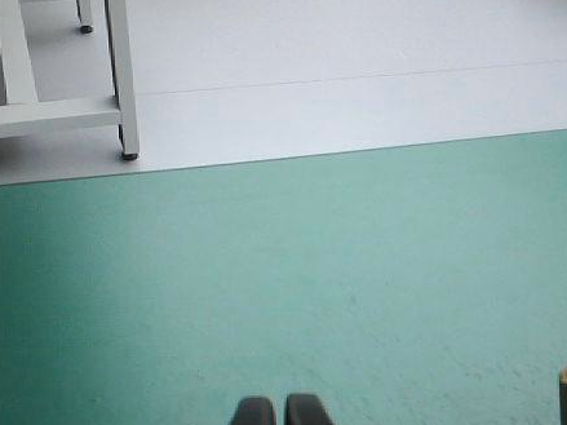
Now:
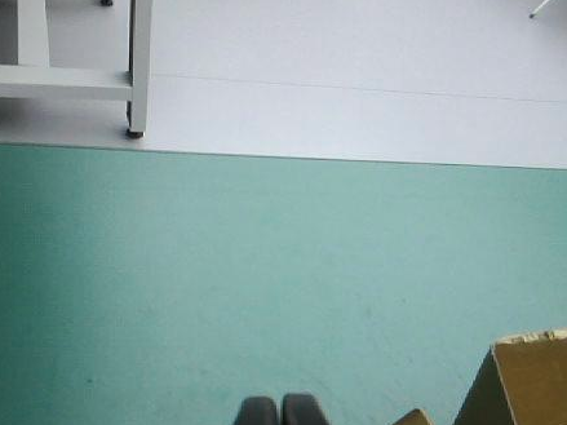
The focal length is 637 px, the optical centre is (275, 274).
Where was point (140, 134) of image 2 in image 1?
[135, 156]
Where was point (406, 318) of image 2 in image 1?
[390, 300]
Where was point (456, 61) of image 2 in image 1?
[438, 37]
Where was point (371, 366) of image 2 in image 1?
[360, 350]
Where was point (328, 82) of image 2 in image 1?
[312, 76]
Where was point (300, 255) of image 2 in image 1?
[283, 254]
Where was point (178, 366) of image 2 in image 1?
[176, 374]
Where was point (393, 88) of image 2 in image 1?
[377, 73]
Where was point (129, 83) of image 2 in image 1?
[117, 106]
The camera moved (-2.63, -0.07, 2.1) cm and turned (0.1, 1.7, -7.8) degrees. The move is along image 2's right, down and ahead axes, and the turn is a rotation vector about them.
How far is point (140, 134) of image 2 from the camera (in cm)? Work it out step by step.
Same point in image 1: (135, 156)
Lens distortion: small
Corrected for the turn = (135, 156) rotated by (-0.1, -1.7, 7.8) degrees = (133, 137)
Parallax in x = 133 - 140 = -7 px, too small to triangulate
Depth by eye ≈ 161.8 cm
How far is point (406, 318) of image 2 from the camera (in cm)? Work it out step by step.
Same point in image 1: (390, 300)
Lens distortion: small
Corrected for the turn = (390, 300) rotated by (-0.1, -1.7, 7.8) degrees = (366, 315)
Parallax in x = 366 - 406 = -40 px
Pixels from centre = 366 - 275 = 91 px
Depth = (focal length * move right - pixels from centre * move ahead) / parallax = (637 * (-2.63) - 91 * 2.1) / (-40) = (-1675.31 - 191.1) / (-40) = -1866.41 / (-40) = 46.7 cm
